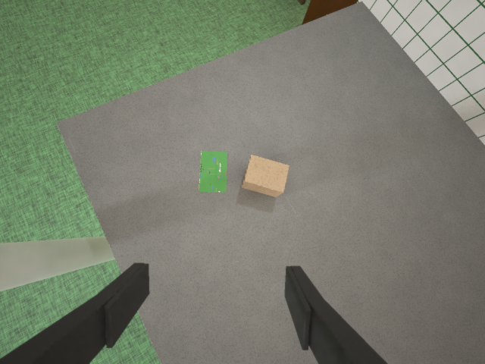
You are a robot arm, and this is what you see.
At what distance from the camera does the card at pixel x=212, y=171 appear?

0.392 meters

Work out whether point x=39, y=187 or point x=247, y=140 is the more distant one.

point x=39, y=187

I'd like the distance from the camera to the box at pixel x=265, y=176.

0.342 meters

Is point x=176, y=135 more than 0.2 meters from where the picture was taken?

yep

What's the distance from my viewpoint to point x=43, y=164?

1.170 meters

I'd like the distance from the camera to point x=464, y=300.

0.376 meters

I'm trying to tell which is farther from the camera, point x=41, y=232 or point x=232, y=111.

point x=41, y=232

